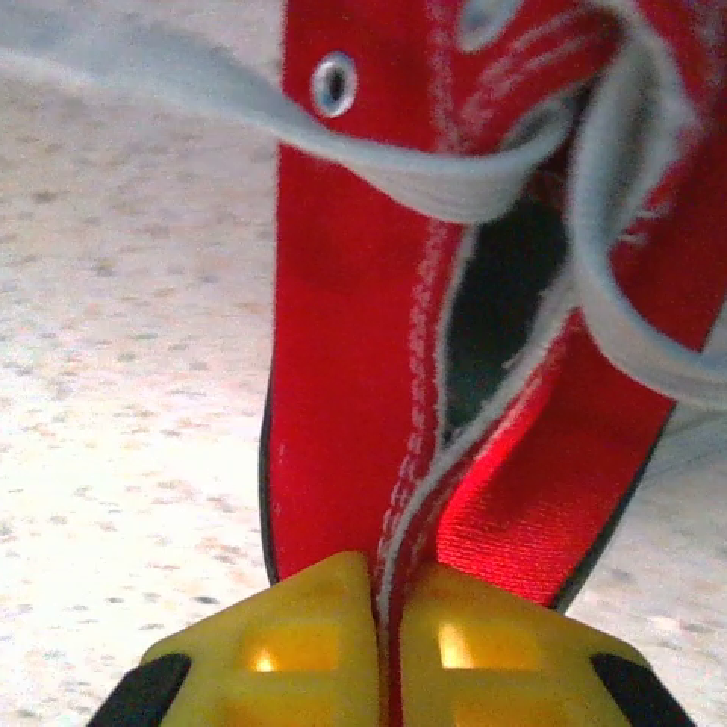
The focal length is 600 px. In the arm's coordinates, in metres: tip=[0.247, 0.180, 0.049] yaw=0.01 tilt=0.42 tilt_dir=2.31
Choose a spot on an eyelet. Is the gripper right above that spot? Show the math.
Eyelet: at (335, 84)
Going straight down, the gripper lands at: (423, 528)
Offset right in the picture ≈ -0.018 m
Offset up in the picture ≈ 0.084 m
Picture right, in the arm's axes = (cos(yaw), sin(yaw)) = (cos(0.01), sin(0.01)) = (1.000, 0.010)
Picture up, in the arm's axes = (-sin(yaw), cos(yaw)) = (-0.010, 1.000)
Move = offset right × picture right + offset up × picture up = -0.018 × (1.000, 0.010) + 0.084 × (-0.010, 1.000) = (-0.019, 0.084) m
Goal = tip + move = (0.247, 0.180) + (-0.019, 0.084) = (0.228, 0.264) m
Distance to move = √((-0.019)² + 0.084²) = 0.086 m
Lined up (within 0.02 m)? 0.086 ≥ 0.02, so no
